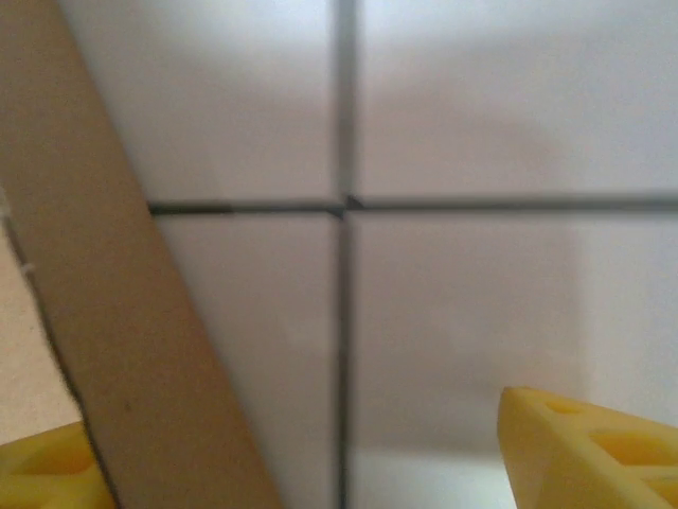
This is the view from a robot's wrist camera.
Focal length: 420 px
> am I lined up on the paper box near <117, 318> to within 1 in
no
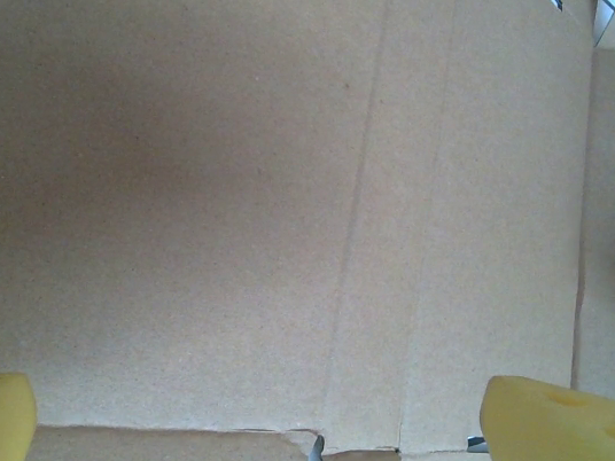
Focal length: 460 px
> am I lined up on the cardboard near <231, 185> to within 0.37 in
no
